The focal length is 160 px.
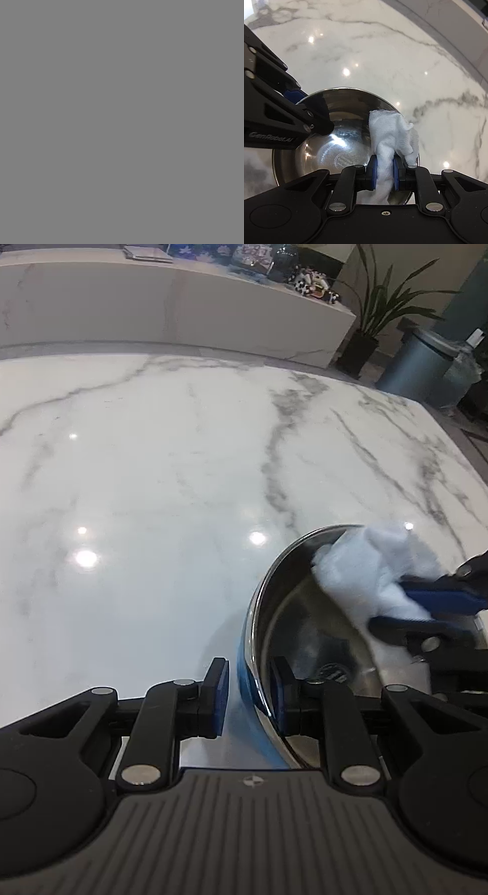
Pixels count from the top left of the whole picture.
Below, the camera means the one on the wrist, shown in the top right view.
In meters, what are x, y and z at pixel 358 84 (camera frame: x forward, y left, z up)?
(0.244, 0.012, 0.056)

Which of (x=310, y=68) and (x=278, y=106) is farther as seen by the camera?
(x=310, y=68)

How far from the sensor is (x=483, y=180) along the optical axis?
0.248m

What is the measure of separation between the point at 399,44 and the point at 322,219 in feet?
1.075

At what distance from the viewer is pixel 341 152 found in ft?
0.557

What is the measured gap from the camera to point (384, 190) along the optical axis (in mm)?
119

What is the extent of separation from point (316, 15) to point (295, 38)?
0.263 feet

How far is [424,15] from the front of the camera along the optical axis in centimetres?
104.5

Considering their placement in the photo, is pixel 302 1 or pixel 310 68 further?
pixel 302 1

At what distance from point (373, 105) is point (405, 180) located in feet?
0.245

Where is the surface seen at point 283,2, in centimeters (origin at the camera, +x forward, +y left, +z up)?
(27.0, 19.9, 26.9)

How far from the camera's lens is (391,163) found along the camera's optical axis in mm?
130

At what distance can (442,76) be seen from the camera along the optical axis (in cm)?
30.5

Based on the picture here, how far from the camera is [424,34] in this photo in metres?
0.344

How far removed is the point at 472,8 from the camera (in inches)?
35.86

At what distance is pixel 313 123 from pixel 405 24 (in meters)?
0.340

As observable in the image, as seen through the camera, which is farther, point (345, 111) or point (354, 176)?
point (345, 111)
